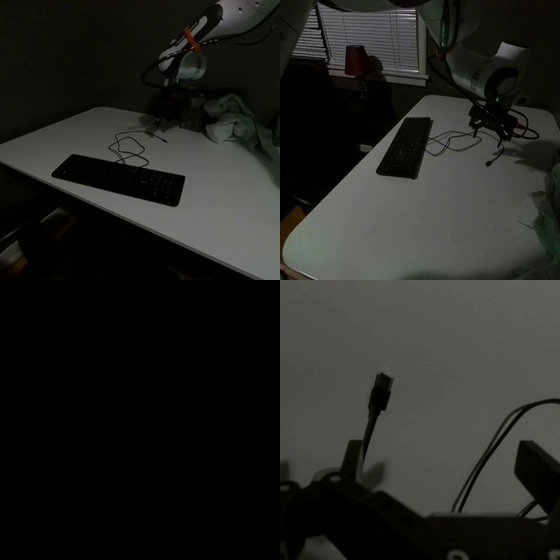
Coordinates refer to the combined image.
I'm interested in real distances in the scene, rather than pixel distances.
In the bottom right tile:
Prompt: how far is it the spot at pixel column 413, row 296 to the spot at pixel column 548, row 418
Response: about 17.2 centimetres

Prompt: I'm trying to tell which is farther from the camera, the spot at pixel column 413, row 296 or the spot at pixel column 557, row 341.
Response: the spot at pixel column 557, row 341

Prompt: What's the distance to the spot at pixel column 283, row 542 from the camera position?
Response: about 7.9 centimetres

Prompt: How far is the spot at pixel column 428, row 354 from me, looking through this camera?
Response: about 23.7 centimetres

